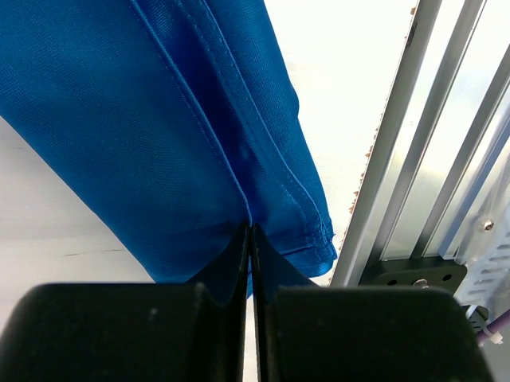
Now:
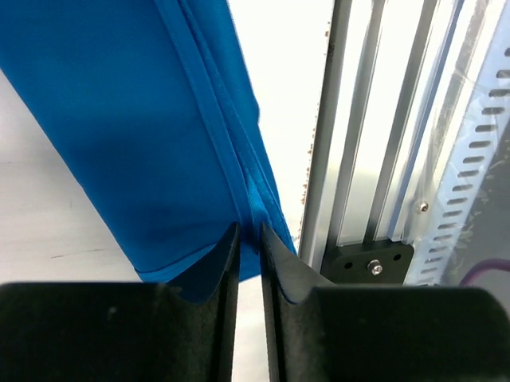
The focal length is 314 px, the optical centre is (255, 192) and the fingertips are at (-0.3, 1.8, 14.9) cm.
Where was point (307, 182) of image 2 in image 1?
[359, 189]
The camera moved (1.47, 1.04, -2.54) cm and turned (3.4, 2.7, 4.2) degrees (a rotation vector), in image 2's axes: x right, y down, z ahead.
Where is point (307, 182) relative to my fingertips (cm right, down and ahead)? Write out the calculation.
Match in image 1: (359, 189)
Lens distortion: small
With the camera's turn undone = (359, 189) rotated by (-3.4, -2.7, -4.2) degrees = (343, 201)
Parallax in x = 343 - 307 = 36 px
Pixels from centre = 343 - 255 = 88 px
Depth = (focal length * move right - pixels from centre * move ahead) / parallax = (314 * 1.47 - 88 * (-2.54)) / 36 = (461.58 - (-223.52)) / 36 = 685.1 / 36 = 19.0 cm
Right of the camera = (x - centre x) * depth / focal length = (307 - 255) * 19.0 / 314 = 3.1 cm
Down from the camera = (y - centre y) * depth / focal length = (182 - 192) * 19.0 / 314 = -0.6 cm
From the fingertips = (right, down, depth) - fingertips = (3.1, -0.6, 19.0) - (-0.3, 1.8, 14.9) = (3.4, -2.4, 4.1) cm
Would the fingertips close on that exact spot? no
